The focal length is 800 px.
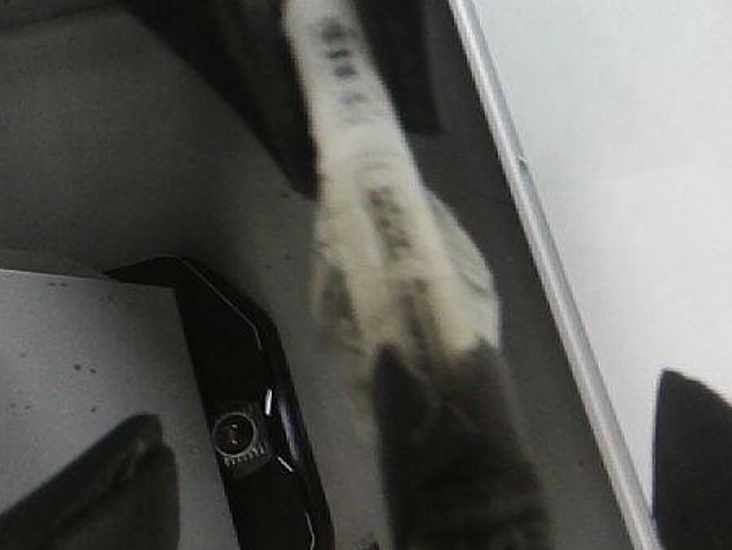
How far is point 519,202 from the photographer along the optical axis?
0.465 metres

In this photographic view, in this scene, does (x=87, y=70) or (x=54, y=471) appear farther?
(x=87, y=70)

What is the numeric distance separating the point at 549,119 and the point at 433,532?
0.374 metres

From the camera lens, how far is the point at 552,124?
17.46 inches

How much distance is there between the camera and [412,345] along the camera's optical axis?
11.3 centimetres

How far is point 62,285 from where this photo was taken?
71.1 centimetres

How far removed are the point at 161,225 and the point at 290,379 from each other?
28.9 cm

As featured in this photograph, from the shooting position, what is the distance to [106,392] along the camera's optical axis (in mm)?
720

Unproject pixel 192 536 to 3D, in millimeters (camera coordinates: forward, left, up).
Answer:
(780, 163, -247)

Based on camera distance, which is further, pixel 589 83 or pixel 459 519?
pixel 589 83

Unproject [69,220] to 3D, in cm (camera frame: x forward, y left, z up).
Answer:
(114.6, 41.4, 7.7)

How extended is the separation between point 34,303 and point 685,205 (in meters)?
0.514

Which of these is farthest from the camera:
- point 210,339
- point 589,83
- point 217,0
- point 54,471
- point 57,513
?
point 210,339

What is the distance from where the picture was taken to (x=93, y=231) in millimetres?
1145

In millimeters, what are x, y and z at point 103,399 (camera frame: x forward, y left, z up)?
(712, 226, -107)

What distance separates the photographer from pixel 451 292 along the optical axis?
0.390 ft

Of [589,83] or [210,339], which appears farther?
[210,339]

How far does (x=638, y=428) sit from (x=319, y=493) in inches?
27.22

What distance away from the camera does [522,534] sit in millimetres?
104

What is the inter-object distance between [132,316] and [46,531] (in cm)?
75.6

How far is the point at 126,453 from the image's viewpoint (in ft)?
0.330

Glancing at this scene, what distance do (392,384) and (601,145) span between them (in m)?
0.339

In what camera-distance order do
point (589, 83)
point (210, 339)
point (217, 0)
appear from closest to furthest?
point (217, 0) → point (589, 83) → point (210, 339)
